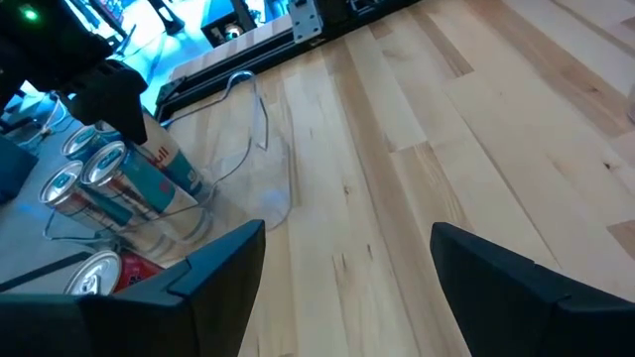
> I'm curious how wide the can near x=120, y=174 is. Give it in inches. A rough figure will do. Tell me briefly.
Approximately 2 inches.
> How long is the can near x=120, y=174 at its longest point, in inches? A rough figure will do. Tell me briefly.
6 inches, roughly.
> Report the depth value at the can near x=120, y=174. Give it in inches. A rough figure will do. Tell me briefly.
Roughly 12 inches.
